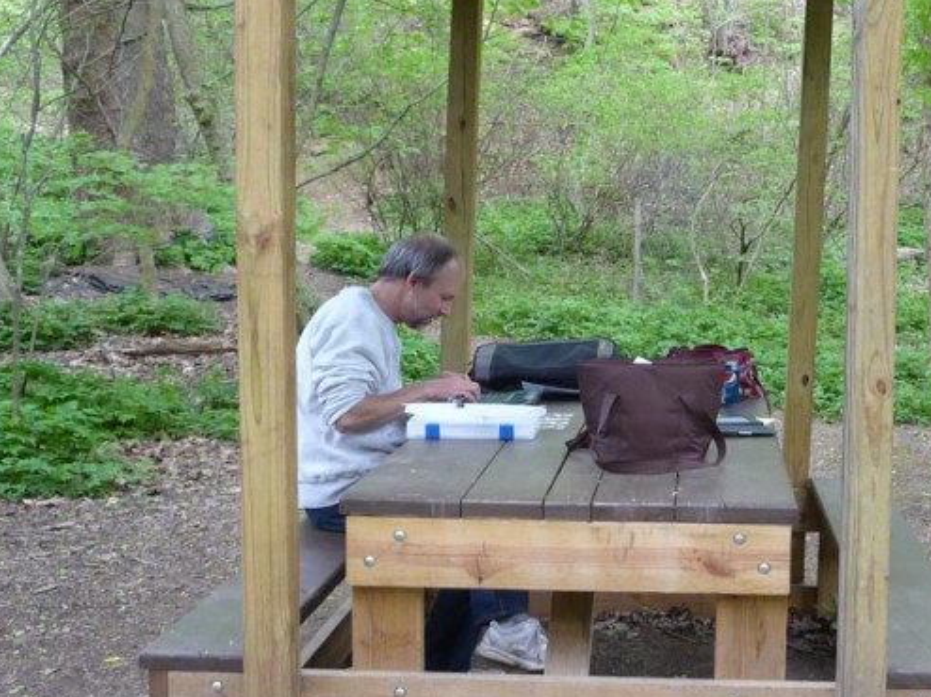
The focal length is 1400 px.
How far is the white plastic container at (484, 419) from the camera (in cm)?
405.9
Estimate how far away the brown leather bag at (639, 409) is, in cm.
356.8
